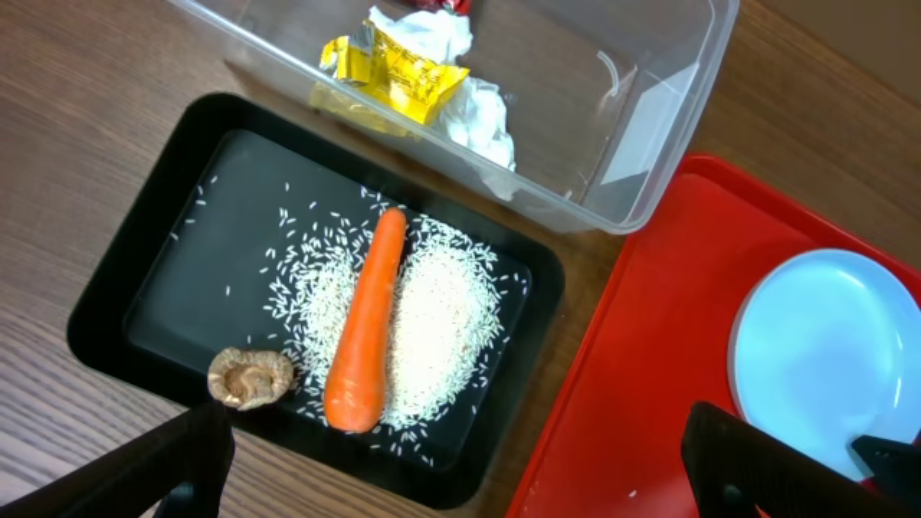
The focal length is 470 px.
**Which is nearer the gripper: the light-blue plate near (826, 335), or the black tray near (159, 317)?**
The black tray

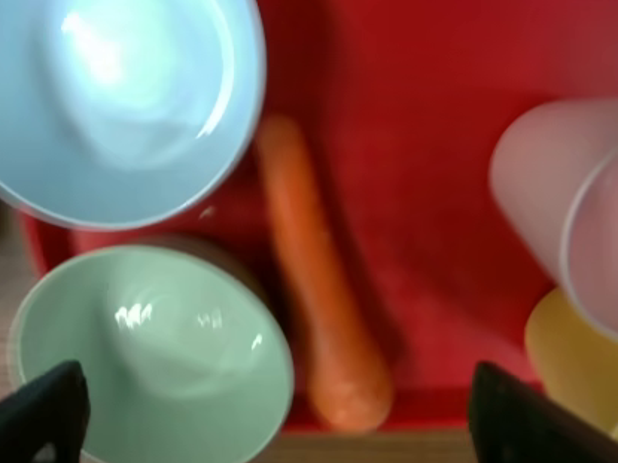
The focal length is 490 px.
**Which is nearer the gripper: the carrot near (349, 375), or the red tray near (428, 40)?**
The carrot

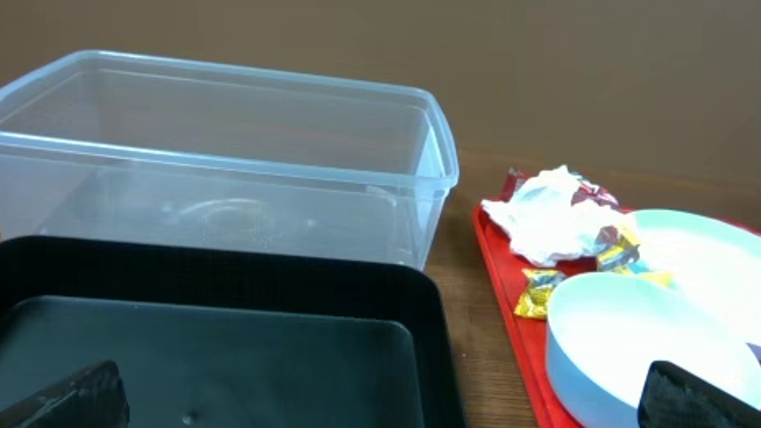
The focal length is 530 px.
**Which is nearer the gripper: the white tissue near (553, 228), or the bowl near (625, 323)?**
The bowl

